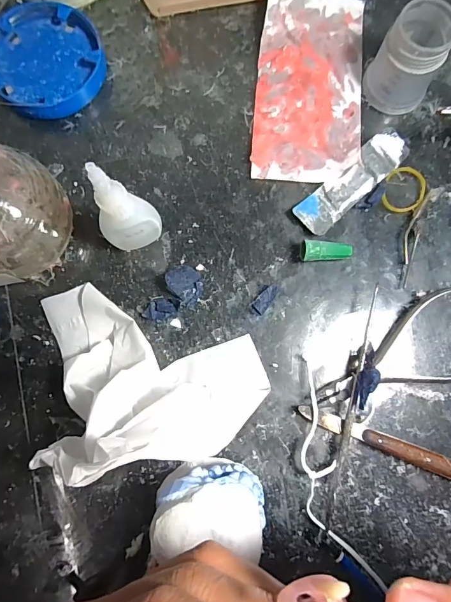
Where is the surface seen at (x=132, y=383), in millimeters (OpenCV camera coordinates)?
(-51, 46, 206)

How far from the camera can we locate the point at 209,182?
10.49 inches

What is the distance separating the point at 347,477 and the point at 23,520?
0.203 metres

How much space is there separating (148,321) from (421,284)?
0.185m

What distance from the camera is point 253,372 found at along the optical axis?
23.3 centimetres

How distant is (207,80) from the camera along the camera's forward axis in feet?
0.916

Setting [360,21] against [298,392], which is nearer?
[298,392]

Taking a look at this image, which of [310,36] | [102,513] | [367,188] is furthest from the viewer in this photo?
[310,36]

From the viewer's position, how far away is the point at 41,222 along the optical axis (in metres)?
0.223

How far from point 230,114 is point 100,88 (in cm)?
9.4

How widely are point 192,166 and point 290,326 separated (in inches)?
5.17

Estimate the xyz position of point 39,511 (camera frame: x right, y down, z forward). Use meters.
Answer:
(-0.116, 0.131, 0.229)

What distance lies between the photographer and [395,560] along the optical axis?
21.9 centimetres

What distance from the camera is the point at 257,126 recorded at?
270 millimetres

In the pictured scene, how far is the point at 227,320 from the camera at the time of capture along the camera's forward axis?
0.248 meters

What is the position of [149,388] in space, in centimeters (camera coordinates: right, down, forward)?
(-4.4, 5.1, 21.5)

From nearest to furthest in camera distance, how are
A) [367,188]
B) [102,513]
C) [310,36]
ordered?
[102,513] < [367,188] < [310,36]

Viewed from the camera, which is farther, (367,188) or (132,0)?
(132,0)

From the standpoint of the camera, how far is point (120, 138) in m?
0.272

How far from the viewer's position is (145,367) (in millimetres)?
213

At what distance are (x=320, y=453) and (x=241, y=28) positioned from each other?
0.307 m

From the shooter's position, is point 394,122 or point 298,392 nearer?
point 298,392

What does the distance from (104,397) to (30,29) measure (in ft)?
0.893
